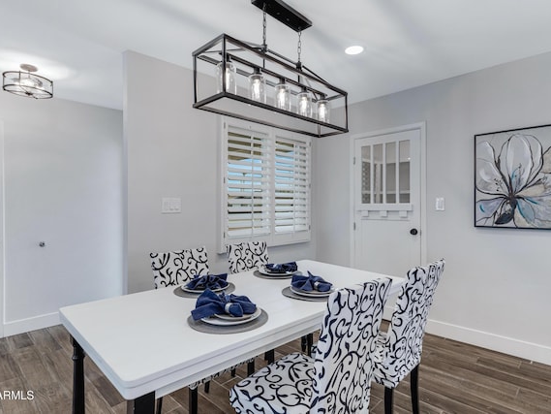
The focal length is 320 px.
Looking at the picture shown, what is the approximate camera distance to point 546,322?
263 centimetres

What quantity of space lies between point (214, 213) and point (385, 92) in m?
2.28

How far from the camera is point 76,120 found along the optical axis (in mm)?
3626

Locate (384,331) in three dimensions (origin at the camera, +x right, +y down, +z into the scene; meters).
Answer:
(1.10, 1.24, 3.19)

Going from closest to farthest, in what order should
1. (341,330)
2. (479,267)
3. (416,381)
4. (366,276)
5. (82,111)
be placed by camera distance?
(341,330) < (416,381) < (366,276) < (479,267) < (82,111)

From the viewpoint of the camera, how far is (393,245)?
353 cm

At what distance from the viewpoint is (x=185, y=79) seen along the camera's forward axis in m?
2.87

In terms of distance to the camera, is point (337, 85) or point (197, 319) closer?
point (197, 319)

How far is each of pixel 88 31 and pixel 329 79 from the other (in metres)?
2.09

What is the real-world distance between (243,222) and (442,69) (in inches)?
93.7

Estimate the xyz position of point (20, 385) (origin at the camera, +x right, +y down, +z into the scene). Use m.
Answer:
(-1.85, 1.30, 2.31)

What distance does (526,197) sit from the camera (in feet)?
8.79

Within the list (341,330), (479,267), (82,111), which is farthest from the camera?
(82,111)

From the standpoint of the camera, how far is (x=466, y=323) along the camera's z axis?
3.04 meters

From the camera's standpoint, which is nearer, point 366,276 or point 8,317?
point 366,276

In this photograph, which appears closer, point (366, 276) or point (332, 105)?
point (366, 276)

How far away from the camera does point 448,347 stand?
115 inches

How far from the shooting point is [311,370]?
1.53 metres

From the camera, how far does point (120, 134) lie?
4.04 meters

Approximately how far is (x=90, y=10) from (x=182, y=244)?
1.83 m

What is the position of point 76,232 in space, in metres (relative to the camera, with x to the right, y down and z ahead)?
(-2.27, 0.29, 3.64)

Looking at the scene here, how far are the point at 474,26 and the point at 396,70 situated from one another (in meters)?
0.77

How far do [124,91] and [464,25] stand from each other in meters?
2.55
